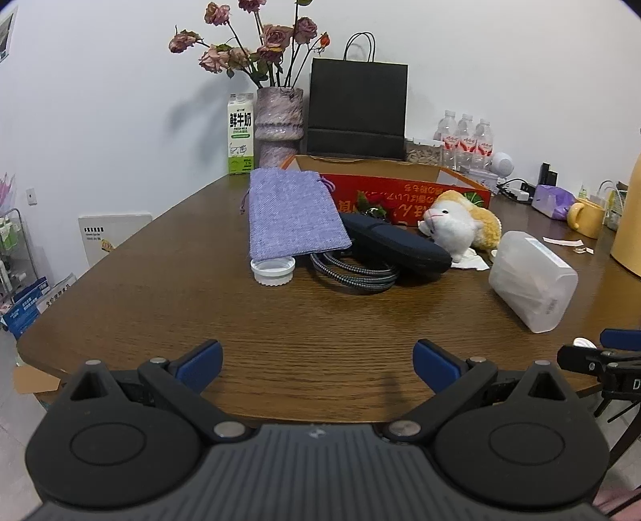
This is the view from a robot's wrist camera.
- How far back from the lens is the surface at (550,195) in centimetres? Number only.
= 59.2
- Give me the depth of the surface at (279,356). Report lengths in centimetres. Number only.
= 19.3
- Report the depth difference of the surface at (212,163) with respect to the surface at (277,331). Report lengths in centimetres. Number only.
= 67.0
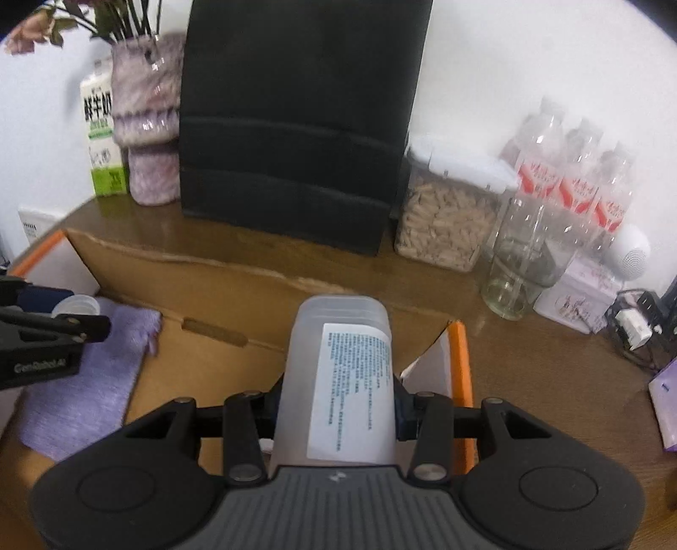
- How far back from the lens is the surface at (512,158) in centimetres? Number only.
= 29.9
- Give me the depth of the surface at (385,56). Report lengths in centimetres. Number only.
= 20.4
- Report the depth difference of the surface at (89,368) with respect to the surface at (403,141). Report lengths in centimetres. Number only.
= -7.2
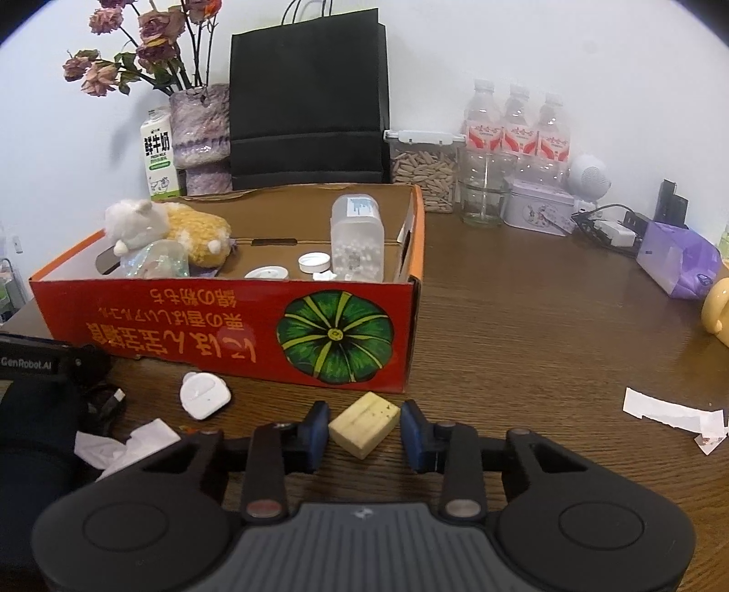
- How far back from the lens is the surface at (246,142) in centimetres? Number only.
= 47.0
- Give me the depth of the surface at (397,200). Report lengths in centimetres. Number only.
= 33.9
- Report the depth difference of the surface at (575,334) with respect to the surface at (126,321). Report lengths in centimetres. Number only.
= 4.9
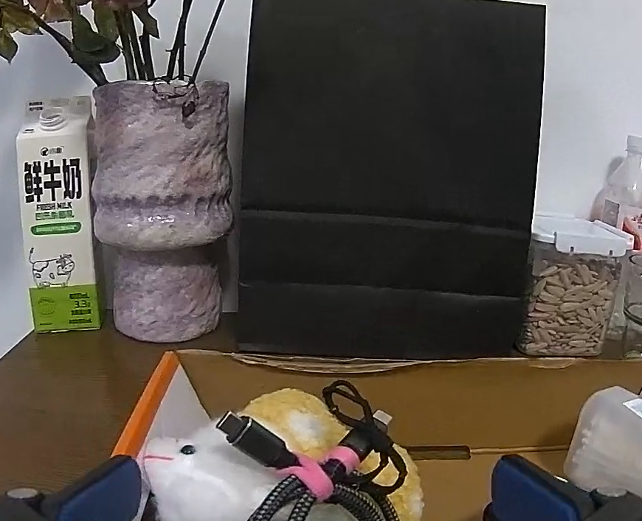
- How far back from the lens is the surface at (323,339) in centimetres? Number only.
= 49.3
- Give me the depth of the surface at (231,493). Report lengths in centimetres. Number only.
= 18.5
